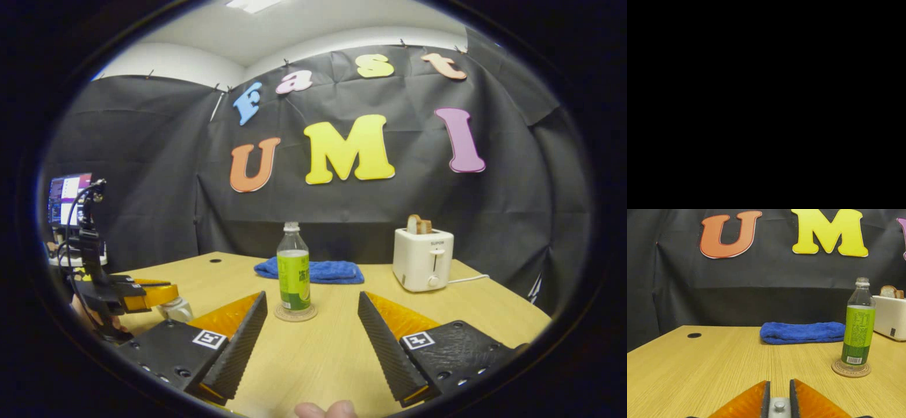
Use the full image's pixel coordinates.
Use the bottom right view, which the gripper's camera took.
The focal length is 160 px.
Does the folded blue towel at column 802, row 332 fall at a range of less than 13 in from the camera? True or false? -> false
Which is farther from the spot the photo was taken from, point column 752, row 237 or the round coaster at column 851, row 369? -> point column 752, row 237
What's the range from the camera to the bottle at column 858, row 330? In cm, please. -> 25.1 cm
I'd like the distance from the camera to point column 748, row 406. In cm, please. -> 10.5 cm
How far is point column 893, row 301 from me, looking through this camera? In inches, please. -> 15.4 in
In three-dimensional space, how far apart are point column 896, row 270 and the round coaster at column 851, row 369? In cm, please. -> 62.4 cm
